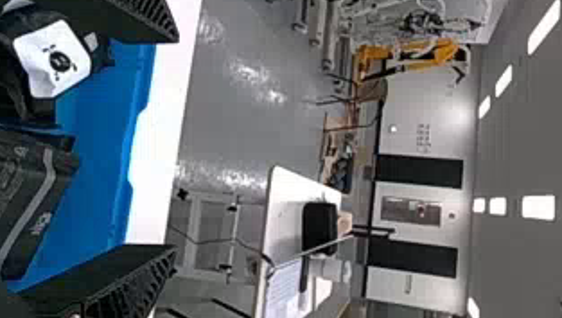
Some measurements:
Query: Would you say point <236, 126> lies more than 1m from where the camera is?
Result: Yes
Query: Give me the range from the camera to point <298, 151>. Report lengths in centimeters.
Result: 396.1cm
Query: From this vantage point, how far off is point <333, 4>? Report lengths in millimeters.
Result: 4301mm
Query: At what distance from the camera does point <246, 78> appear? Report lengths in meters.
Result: 2.686m
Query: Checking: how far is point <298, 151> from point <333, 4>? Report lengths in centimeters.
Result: 176.1cm
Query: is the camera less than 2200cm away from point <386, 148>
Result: Yes
